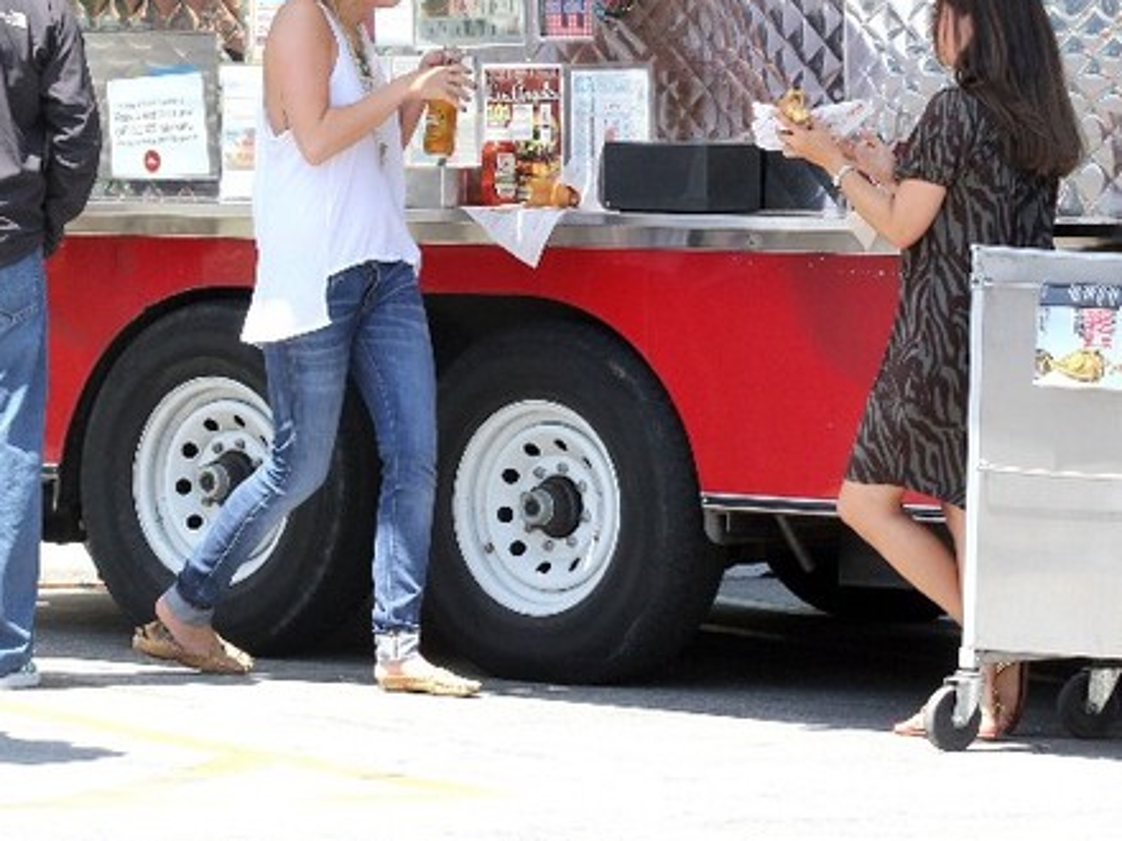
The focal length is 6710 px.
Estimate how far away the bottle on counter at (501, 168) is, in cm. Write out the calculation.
Endpoints: (499, 140), (499, 205)
Actual size ~ 15.9 cm
Apparent size = 205 - 140 = 65 px
Distance = focal length * actual size / apparent size = 6710 * 15.9 / 65 = 1641.4 cm
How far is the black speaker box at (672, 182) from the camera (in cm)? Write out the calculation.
Endpoints: (599, 178), (764, 180)
Actual size ~ 38.3 cm
Apparent size = sqrt((764 - 599)**2 + (180 - 178)**2) = 165 px
Distance = focal length * actual size / apparent size = 6710 * 38.3 / 165 = 1557.5 cm
